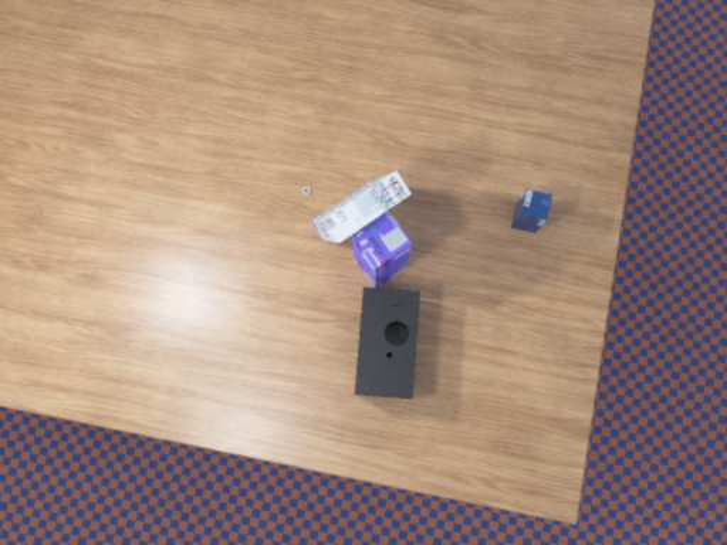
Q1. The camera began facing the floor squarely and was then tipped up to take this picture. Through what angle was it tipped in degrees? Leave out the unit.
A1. 10

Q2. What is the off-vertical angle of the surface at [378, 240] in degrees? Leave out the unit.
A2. 90

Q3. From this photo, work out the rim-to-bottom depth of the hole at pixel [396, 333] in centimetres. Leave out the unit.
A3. 5

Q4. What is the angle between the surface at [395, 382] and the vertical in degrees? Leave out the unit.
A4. 90

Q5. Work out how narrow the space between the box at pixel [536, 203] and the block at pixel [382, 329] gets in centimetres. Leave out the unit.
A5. 16

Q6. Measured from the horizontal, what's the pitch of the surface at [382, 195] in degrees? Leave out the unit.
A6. 15

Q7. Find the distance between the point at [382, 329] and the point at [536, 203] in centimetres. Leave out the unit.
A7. 25

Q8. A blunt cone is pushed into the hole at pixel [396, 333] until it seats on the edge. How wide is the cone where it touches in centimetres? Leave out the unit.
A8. 3

